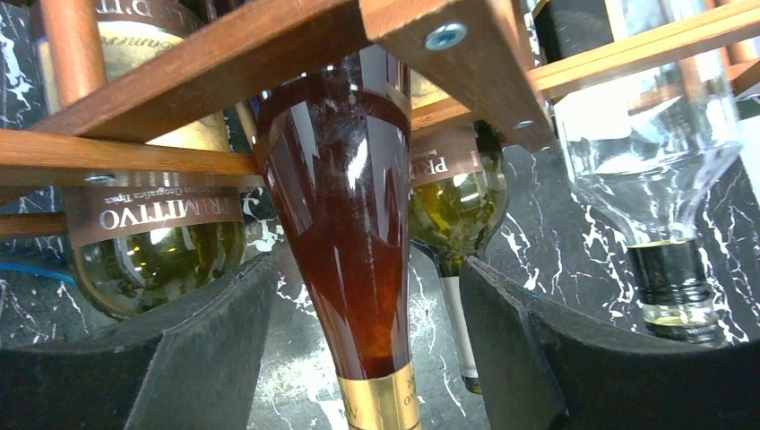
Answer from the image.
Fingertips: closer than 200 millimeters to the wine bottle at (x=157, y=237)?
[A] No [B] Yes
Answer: B
